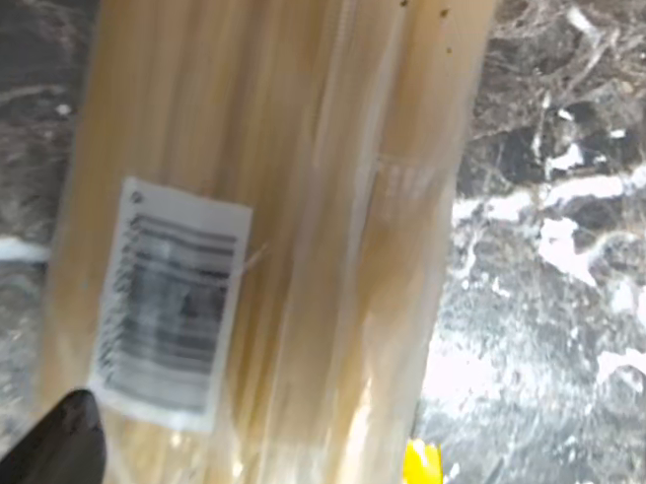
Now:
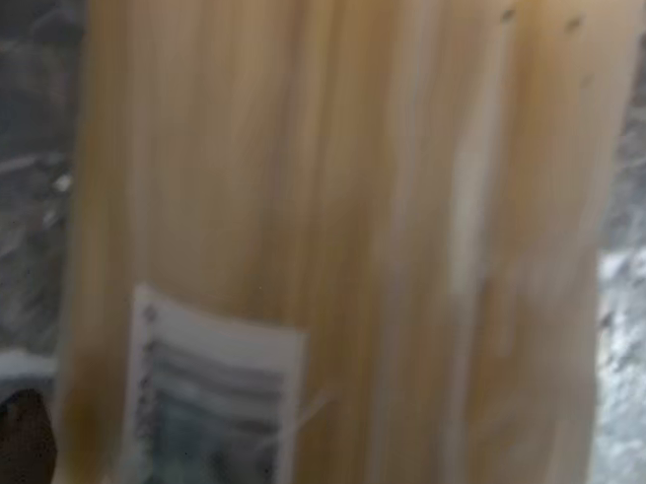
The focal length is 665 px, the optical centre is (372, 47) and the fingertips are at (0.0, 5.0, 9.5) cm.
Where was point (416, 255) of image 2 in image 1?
[330, 157]
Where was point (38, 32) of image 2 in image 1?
out of view
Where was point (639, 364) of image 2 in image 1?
[485, 283]
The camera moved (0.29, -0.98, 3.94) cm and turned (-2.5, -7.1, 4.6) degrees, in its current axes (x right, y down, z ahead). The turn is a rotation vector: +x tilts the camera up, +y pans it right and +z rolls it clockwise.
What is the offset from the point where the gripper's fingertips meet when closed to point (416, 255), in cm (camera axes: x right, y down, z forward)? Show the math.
In image 1: (330, 157)
Lens distortion: small
Without the rotation = (330, 157) rotated by (2.5, 7.1, -4.6) degrees = (420, 127)
Parallax in y = 127 - 255 = -128 px
Pixels from centre = 127 - 47 = 80 px
Depth = (focal length · move down - pixels from centre · move ahead) / parallax = (665 · (-0.98) - 80 · 3.94) / (-128) = (-651.7 - 315.2) / (-128) = -966.9 / (-128) = 7.6 cm
Right of the camera ≈ 0.5 cm
Down from the camera ≈ 2.2 cm
From the fingertips = (right, down, depth) - fingertips = (0.5, 2.2, 7.6) - (0.0, 5.0, 9.5) = (0.5, -2.8, -1.9) cm
Would closing now pinch that exact spot? no
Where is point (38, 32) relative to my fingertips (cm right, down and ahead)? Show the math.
In image 1: out of view, so can't triangulate
Depth ≈ 10.2 cm
Right of the camera = (x - centre x) · depth / focal length = (38 - 372) · 10.2 / 665 = -5.1 cm
Down from the camera = (y - centre y) · depth / focal length = (32 - 47) · 10.2 / 665 = -0.2 cm
From the fingertips = (right, down, depth) - fingertips = (-5.1, -0.2, 10.2) - (0.0, 5.0, 9.5) = (-5.1, -5.2, 0.7) cm
Would closing now pinch that exact spot? no
